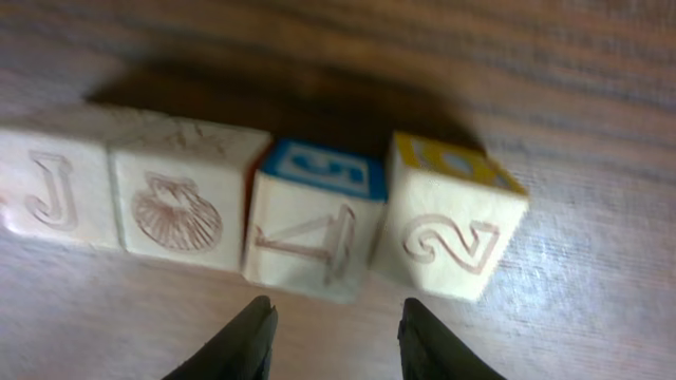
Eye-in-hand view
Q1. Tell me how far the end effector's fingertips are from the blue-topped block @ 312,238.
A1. Approx. 2.8 centimetres

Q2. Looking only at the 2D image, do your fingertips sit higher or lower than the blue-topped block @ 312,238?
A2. Lower

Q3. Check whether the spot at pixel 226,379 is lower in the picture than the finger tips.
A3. Yes

